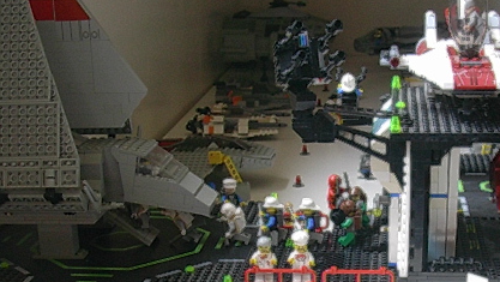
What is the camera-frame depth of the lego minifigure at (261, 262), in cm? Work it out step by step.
Edges: (263, 235), (263, 281)
Real size across the line of sight ~ 4.0 cm
Apparent size = 281 - 235 = 46 px
Focal length ~ 990 px
Depth = focal length * real size / apparent size = 990 * 4.0 / 46 = 86.1 cm
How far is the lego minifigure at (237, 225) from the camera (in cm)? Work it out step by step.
Edges: (230, 202), (238, 242)
Real size across the line of sight ~ 3.8 cm
Apparent size = sqrt((238 - 230)**2 + (242 - 202)**2) = 41 px
Depth = focal length * real size / apparent size = 990 * 3.8 / 41 = 91.8 cm
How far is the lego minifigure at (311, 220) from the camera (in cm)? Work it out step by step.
Edges: (310, 198), (310, 242)
Real size across the line of sight ~ 4.1 cm
Apparent size = 242 - 198 = 44 px
Depth = focal length * real size / apparent size = 990 * 4.1 / 44 = 92.2 cm
